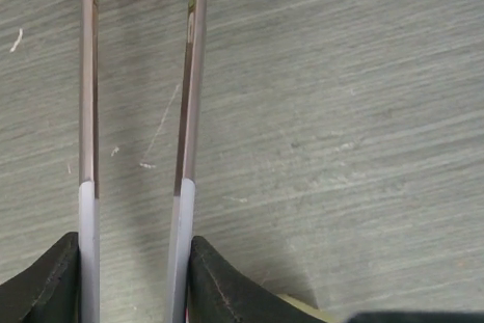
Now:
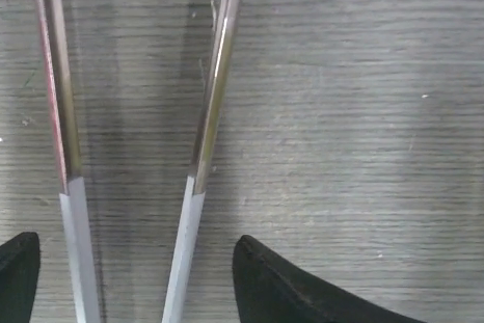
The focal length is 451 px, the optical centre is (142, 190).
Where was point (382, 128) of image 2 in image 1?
out of view
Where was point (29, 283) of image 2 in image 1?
on the gripper
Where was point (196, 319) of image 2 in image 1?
out of view
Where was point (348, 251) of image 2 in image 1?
out of view
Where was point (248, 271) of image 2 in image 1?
on the gripper
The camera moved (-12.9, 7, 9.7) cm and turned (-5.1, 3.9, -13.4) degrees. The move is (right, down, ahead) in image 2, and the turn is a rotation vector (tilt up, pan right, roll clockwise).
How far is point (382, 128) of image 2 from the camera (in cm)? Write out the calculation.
Same point in image 1: out of view, so can't triangulate
Estimated depth ≈ 15.6 cm
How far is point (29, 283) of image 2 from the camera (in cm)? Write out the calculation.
Same point in image 1: it moves with the camera, so can't triangulate
Estimated depth ≈ 13.7 cm
